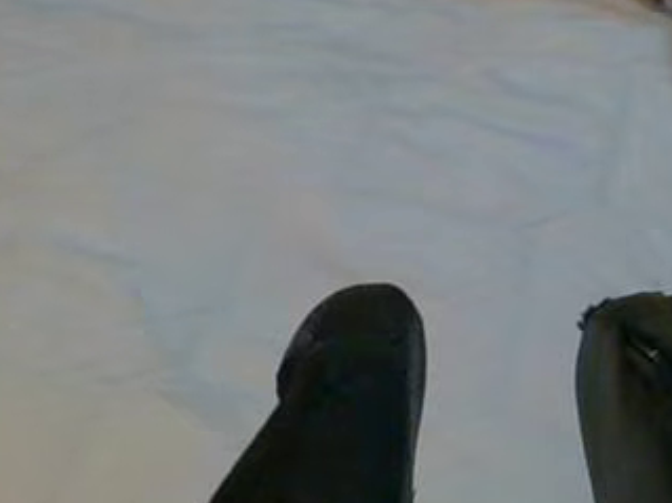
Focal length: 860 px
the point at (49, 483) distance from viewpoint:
334 mm
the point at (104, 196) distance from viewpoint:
416 mm
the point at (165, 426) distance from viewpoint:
340 mm
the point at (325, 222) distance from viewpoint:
385 mm
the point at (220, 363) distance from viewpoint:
352 mm
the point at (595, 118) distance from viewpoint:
393 mm
